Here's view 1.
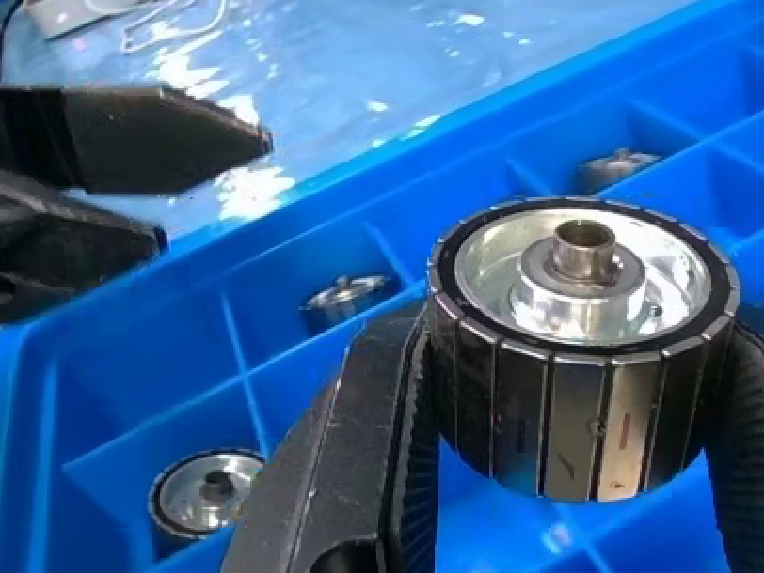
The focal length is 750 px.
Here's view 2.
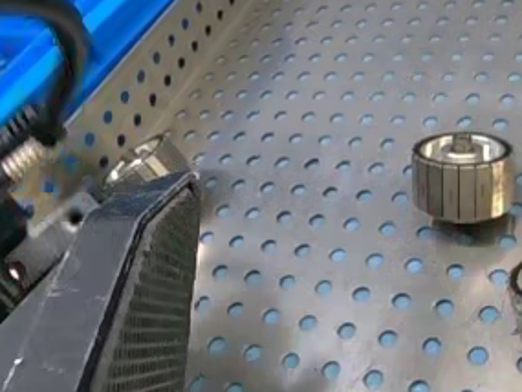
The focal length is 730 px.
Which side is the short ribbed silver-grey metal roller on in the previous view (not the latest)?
right
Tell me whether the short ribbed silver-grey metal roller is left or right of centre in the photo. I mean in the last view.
right
